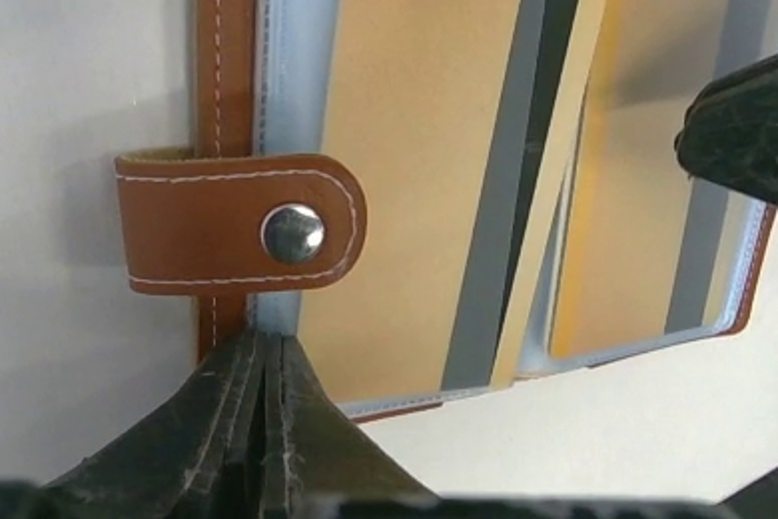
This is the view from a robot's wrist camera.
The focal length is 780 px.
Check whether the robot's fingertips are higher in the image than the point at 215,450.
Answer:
Yes.
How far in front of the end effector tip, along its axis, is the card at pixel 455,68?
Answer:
Estimated 3.6 centimeters.
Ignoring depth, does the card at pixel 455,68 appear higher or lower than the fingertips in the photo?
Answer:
In the photo, the card at pixel 455,68 appears higher than the fingertips.
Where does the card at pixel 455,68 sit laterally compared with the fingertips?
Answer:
For the card at pixel 455,68: 3.6 centimeters right.
